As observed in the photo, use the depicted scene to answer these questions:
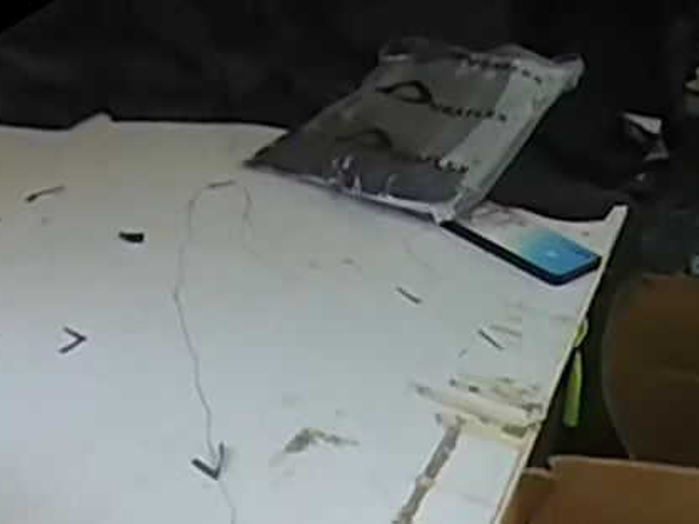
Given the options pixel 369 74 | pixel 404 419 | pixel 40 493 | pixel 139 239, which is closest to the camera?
pixel 40 493

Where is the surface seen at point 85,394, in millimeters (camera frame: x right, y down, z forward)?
(-189, 95, 674)

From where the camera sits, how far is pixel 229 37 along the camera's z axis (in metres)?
1.215

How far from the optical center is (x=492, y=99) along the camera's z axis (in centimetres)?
110.5

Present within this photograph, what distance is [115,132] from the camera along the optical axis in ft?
3.612

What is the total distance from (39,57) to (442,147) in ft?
1.707

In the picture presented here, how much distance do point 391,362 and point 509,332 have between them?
11.9 cm

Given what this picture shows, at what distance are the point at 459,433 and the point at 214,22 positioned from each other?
29.28 inches

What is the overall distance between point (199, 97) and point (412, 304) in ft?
1.640

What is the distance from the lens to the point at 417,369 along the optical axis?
73.4 centimetres

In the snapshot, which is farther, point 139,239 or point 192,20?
point 192,20

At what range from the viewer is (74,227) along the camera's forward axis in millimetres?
877

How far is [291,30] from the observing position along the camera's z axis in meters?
1.216

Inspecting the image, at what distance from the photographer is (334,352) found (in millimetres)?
739

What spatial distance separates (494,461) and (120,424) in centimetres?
26.0

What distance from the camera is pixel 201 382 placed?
69.6 centimetres

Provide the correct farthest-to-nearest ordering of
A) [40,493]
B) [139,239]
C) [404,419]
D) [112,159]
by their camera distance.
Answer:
[112,159], [139,239], [404,419], [40,493]

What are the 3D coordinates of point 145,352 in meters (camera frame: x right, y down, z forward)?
(-0.156, 0.070, 0.722)

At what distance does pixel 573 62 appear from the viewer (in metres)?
1.084

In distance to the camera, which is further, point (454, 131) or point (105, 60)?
point (105, 60)

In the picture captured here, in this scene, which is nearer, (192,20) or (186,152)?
(186,152)

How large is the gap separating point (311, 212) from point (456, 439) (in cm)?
34.8

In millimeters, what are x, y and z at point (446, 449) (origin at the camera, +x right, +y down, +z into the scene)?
(68, 132, 656)
